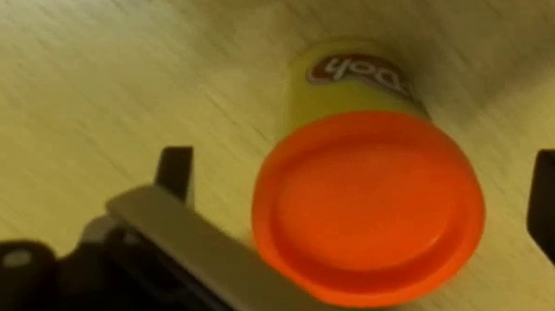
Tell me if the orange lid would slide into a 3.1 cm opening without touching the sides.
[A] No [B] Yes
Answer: [A] No
